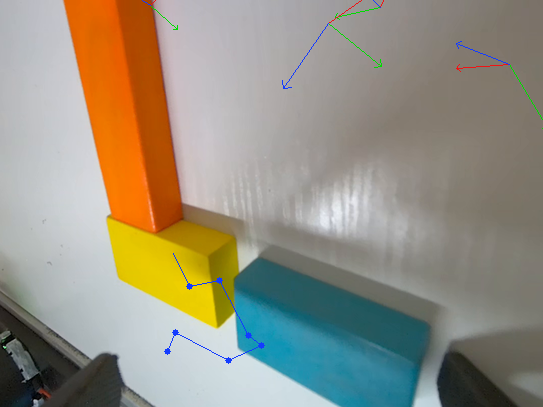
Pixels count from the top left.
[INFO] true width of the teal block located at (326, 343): 30 mm
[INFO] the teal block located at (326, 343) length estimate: 55 mm
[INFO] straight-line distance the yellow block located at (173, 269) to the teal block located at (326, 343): 63 mm
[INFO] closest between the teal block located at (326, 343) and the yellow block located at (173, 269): the teal block
